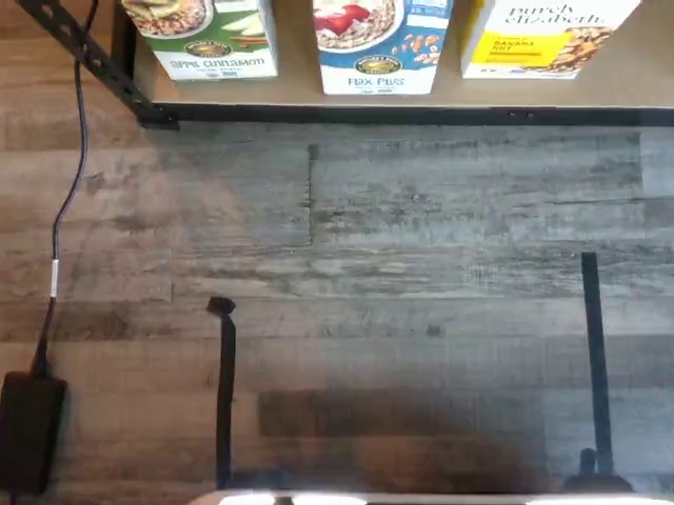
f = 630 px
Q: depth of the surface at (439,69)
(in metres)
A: ~0.749 m
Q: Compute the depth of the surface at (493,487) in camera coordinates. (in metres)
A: ~0.780 m
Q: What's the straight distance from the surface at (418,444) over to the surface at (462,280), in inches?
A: ~8.3 in
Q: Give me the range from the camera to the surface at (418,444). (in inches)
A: ~31.0 in
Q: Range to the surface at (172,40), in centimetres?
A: ~64.8 cm
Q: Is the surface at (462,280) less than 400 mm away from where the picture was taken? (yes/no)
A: no
